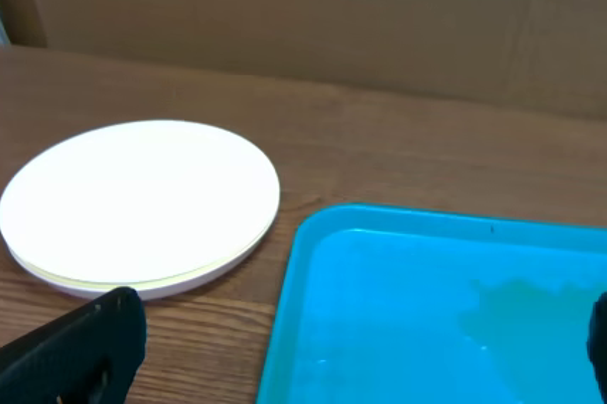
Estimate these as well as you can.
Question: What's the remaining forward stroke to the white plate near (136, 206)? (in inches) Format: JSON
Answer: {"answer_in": 9.1}

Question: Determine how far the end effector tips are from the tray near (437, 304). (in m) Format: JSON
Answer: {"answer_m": 0.231}

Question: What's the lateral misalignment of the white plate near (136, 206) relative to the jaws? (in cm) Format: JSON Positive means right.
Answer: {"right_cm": -18.1}

